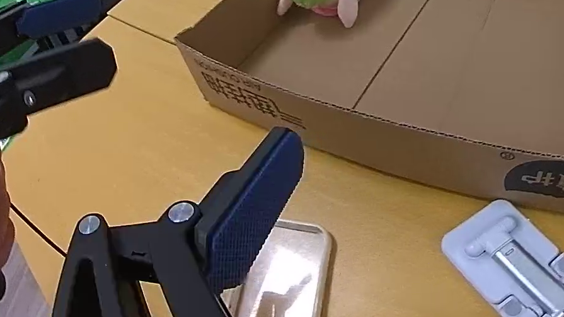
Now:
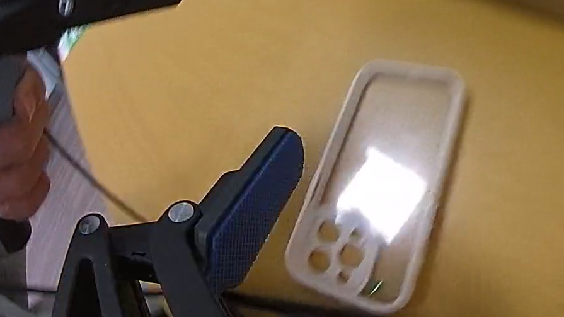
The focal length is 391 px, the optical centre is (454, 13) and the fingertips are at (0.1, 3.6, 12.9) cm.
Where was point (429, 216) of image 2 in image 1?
out of view
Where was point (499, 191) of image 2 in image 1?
[362, 314]
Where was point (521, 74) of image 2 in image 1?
[372, 225]
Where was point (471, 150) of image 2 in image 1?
[339, 284]
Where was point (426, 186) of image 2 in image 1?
[309, 310]
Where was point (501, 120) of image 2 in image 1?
[359, 261]
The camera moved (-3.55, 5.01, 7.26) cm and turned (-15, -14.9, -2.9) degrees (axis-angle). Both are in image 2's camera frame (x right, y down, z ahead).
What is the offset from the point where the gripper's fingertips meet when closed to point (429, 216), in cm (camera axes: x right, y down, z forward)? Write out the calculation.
Match in image 1: out of view, so can't triangulate
Depth ≈ 18.9 cm
Right of the camera ≈ -1.3 cm
Down from the camera ≈ 10.9 cm
From the fingertips = (right, down, depth) − fingertips = (-1.3, 10.9, 18.9) − (0.1, 3.6, 12.9) = (-1.4, 7.3, 6.0) cm
Between the fingers? no
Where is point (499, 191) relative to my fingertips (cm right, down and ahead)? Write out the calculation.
Match in image 1: (362, 314)
Lens distortion: too large to triangulate
Depth ≈ 19.3 cm
Right of the camera ≈ 2.4 cm
Down from the camera ≈ 9.6 cm
From the fingertips = (right, down, depth) − fingertips = (2.4, 9.6, 19.3) − (0.1, 3.6, 12.9) = (2.3, 6.0, 6.4) cm
Between the fingers? no
